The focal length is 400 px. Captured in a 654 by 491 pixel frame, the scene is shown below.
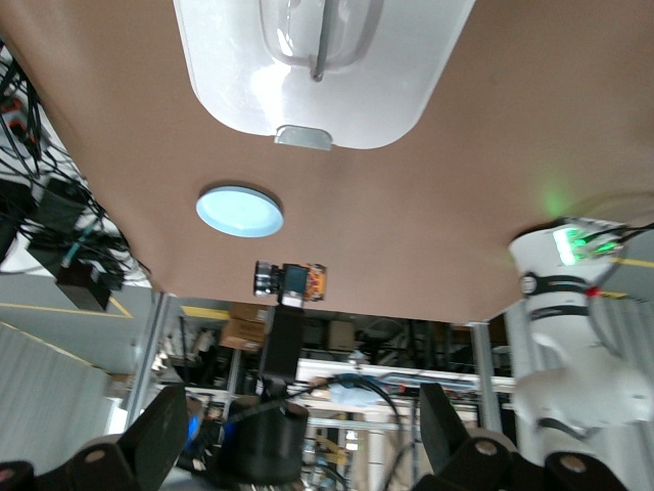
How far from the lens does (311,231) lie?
0.945 metres

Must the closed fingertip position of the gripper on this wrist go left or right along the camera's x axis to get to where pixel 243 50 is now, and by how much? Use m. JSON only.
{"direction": "left", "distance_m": 0.067}

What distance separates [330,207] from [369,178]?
128mm

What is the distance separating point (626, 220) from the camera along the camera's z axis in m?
0.819

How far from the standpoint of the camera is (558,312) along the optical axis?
78.8 cm

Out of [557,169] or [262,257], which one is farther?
[262,257]

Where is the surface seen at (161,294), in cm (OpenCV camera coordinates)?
(-59.1, 16.6, 139.2)

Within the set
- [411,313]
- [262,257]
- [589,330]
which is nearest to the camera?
[589,330]

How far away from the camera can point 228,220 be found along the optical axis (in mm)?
912

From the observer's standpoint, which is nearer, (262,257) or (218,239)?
(218,239)

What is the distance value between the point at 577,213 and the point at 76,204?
3.548 ft

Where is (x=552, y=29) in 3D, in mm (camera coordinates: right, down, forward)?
(271, -265, 476)

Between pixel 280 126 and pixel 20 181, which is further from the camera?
pixel 20 181

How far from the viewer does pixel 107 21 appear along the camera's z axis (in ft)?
1.642

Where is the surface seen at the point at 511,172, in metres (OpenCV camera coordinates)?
(0.328, -0.134, 0.708)

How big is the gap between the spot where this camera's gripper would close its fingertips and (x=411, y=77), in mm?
315

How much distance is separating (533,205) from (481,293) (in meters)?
0.476

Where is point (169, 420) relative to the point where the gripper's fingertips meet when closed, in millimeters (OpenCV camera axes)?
(-43, -1, -32)

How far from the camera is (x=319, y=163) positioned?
72.0 centimetres

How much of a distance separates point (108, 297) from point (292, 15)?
47.81 inches

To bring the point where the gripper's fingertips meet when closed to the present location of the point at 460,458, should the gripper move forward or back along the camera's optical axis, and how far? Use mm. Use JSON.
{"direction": "back", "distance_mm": 63}

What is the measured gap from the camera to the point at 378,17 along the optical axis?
1.059 ft

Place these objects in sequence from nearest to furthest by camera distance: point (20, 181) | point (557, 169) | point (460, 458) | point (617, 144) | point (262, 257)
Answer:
point (460, 458) < point (617, 144) < point (557, 169) < point (20, 181) < point (262, 257)

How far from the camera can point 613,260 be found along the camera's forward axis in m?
0.826

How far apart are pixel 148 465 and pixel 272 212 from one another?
2.489ft

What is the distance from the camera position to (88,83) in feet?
1.934

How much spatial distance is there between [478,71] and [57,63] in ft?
1.949
